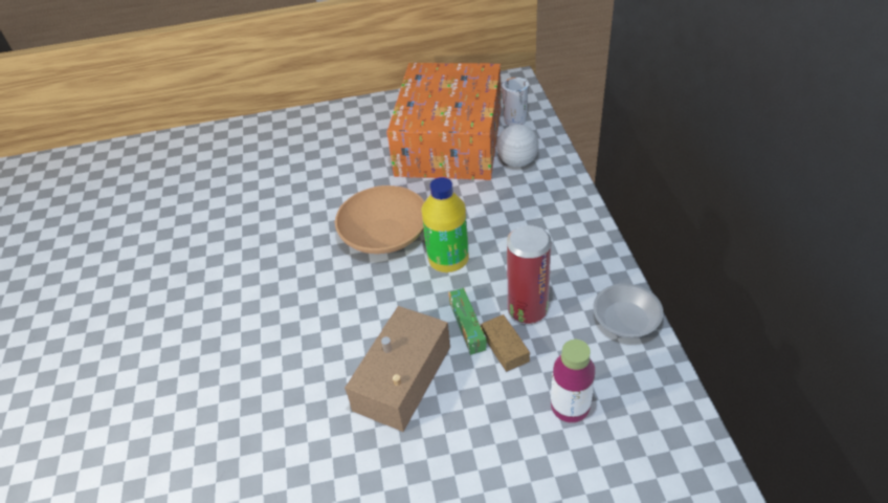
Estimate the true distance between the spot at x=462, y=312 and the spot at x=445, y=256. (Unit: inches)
about 3.8 inches

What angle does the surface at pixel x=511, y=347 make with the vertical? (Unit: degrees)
about 90°

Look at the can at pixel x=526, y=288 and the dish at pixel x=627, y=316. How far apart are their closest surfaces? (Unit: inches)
about 2.2 inches

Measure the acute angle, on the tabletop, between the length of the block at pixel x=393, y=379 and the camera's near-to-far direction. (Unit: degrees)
about 30°

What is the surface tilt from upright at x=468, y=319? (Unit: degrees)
about 90°

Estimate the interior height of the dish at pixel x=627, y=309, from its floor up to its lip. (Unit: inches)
about 0.7 inches

